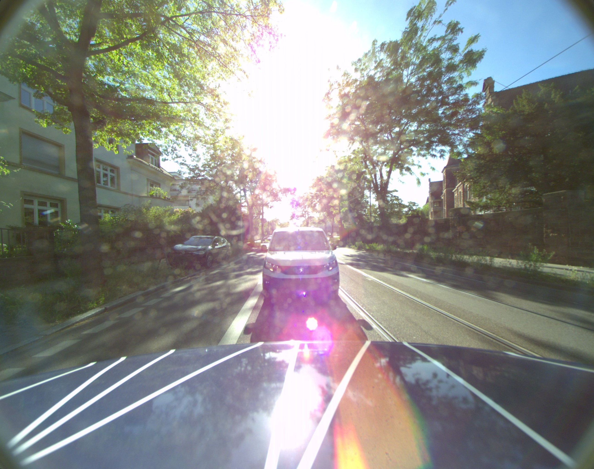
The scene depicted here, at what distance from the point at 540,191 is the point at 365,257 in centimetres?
1155

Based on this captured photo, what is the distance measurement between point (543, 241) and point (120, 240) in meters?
18.7

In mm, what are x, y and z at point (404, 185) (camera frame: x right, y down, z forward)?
(9540, -4630, 18708)

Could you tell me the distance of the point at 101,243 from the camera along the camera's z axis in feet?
39.4

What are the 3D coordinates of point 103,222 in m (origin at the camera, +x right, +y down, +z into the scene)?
(-12.40, -0.90, 13.27)

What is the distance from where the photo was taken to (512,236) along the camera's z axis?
9.69m

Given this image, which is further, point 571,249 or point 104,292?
point 571,249

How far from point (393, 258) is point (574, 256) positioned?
706 centimetres

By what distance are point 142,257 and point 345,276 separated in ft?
36.6

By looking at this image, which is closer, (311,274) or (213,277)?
(311,274)

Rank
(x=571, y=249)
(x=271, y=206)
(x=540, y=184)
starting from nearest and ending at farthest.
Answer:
(x=571, y=249) → (x=540, y=184) → (x=271, y=206)

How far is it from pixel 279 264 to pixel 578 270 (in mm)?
10736

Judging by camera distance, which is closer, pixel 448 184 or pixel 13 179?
pixel 13 179

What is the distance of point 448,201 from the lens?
55.3 metres

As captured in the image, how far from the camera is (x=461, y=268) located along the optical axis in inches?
332

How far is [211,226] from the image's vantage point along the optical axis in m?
26.7

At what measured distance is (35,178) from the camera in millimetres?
11016

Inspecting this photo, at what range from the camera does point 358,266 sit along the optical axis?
10.5 m

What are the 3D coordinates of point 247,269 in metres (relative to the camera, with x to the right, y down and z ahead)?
(-2.52, 1.64, 10.45)

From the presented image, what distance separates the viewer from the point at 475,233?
11597mm

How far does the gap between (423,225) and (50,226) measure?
78.1 ft

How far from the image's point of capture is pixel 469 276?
7824 millimetres

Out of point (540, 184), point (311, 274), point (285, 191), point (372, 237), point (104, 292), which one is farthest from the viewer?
point (285, 191)
